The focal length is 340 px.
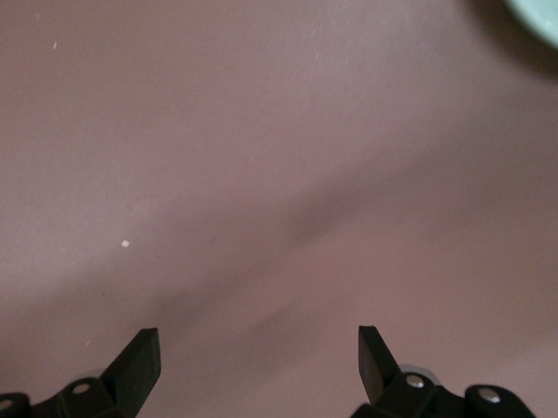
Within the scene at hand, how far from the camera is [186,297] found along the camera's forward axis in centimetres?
26.2

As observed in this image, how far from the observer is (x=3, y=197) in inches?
9.75

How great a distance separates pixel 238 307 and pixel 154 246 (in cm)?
8.0

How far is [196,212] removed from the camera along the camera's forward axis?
0.250 m

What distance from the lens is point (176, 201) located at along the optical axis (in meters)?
0.248

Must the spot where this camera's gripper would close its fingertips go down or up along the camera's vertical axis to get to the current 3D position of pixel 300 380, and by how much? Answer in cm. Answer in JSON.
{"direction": "down", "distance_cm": 8.1}

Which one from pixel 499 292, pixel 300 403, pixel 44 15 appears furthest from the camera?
pixel 300 403

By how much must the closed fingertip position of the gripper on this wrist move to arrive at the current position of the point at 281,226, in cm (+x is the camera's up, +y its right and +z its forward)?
(4.8, 1.1, 8.8)

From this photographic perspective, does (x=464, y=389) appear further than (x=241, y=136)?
Yes

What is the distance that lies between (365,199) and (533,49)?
0.145 meters

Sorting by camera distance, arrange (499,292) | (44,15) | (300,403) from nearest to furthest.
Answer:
(44,15) → (499,292) → (300,403)

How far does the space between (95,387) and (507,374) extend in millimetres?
308

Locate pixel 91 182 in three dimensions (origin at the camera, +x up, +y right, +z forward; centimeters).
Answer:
(2.1, -13.9, 24.6)

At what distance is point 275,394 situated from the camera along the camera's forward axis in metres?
0.279

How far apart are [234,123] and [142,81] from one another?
2.74 inches

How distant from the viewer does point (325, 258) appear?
256mm

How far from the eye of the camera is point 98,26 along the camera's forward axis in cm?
22.6

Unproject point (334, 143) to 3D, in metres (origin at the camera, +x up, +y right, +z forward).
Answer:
(0.048, 0.038, 0.239)

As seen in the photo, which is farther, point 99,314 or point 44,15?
point 99,314

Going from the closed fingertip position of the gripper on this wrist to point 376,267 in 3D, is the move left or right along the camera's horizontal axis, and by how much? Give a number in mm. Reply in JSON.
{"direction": "right", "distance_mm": 83}

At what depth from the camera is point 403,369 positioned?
271mm

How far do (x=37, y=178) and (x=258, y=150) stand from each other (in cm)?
16.4

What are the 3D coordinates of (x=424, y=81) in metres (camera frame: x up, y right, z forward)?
(0.089, 0.099, 0.231)

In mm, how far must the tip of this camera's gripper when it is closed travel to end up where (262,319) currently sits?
105

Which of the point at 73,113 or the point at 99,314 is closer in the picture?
the point at 73,113

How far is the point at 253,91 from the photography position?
0.233 meters

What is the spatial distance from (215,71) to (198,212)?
100mm
